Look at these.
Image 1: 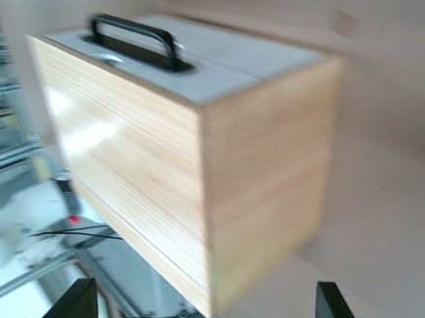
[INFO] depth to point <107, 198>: 51.9 centimetres
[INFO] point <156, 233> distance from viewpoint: 43.8 centimetres
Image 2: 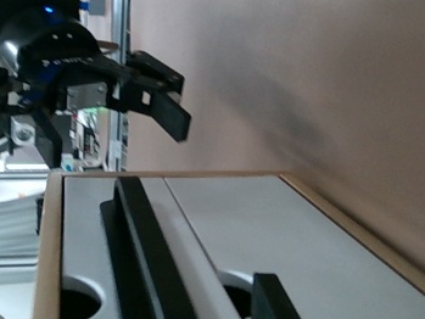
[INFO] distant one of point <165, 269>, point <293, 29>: point <293, 29>
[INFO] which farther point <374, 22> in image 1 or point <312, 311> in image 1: point <312, 311> in image 1
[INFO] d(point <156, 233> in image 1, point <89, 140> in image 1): 14.9 centimetres
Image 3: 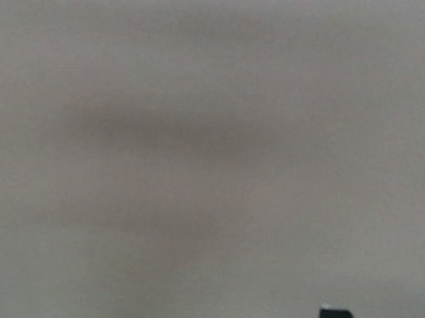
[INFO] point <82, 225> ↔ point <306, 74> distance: 24.1 centimetres
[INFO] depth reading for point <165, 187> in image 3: 57.3 centimetres
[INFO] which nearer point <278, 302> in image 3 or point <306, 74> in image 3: point <306, 74> in image 3
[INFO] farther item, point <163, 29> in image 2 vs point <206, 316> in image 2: point <163, 29> in image 2
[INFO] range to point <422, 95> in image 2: 27.2 centimetres
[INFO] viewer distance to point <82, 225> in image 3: 58.3 centimetres
